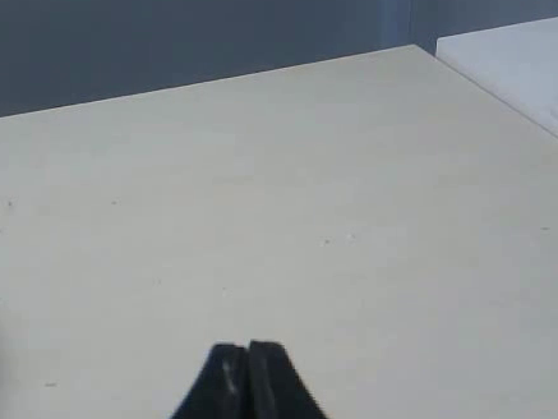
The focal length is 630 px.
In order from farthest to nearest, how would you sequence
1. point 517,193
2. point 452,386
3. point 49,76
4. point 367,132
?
point 49,76
point 367,132
point 517,193
point 452,386

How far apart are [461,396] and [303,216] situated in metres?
0.177

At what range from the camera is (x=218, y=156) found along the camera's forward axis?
0.531 metres

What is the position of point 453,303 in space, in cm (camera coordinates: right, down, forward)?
(10.1, 5.5, 37.1)

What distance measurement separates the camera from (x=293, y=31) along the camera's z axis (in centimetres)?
85.8

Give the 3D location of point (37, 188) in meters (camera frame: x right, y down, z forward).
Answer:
(-0.195, -0.017, 0.503)

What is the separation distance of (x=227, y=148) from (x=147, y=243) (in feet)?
0.462

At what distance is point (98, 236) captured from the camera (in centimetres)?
44.4

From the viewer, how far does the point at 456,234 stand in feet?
1.398

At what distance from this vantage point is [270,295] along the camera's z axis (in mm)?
384

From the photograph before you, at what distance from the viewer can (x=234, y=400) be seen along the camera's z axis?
0.092m

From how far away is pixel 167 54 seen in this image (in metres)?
0.808

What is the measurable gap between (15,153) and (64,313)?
23.4 cm

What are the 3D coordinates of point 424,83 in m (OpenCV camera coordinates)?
(0.143, -0.124, 0.631)

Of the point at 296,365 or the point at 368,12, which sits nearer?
the point at 296,365

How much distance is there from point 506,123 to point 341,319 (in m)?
0.282

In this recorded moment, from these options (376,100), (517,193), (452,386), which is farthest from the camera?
(376,100)

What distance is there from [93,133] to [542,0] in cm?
67.8

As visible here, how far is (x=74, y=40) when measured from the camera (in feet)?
2.495

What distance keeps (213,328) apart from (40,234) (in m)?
0.169

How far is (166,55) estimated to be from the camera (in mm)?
809

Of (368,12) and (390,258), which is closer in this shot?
(390,258)

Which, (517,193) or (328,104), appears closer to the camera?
(517,193)
